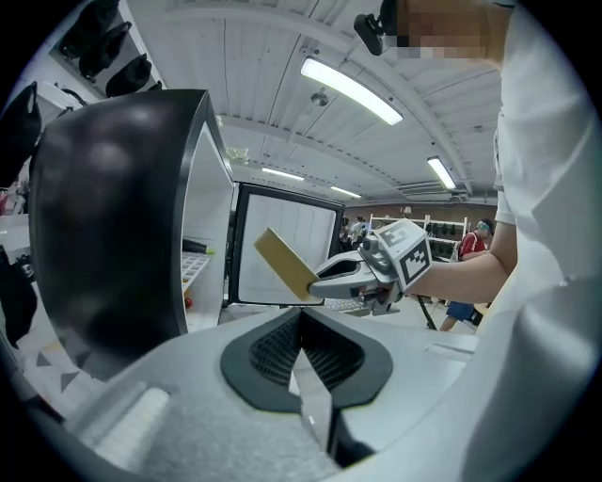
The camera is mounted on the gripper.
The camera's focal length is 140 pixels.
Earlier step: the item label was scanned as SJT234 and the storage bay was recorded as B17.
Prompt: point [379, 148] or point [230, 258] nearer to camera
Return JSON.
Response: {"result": "point [230, 258]"}

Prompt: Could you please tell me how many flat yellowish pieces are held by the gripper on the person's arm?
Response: There is one flat yellowish piece held by that gripper.

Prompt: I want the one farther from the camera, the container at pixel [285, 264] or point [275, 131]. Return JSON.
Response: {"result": "point [275, 131]"}

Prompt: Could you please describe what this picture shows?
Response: A wide, rounded view from a gripper shows a person in a white top using another gripper to hold a flat yellowish piece near an open dark-edged appliance, in a large room with bright ceiling lights.

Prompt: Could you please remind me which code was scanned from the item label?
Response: SJT234

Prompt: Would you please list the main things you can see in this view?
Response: I can see an open dark-edged cabinet or fridge, a gripper holding a flat yellowish piece, a person in a white top, ceiling lights, shelves and a few people in the background.

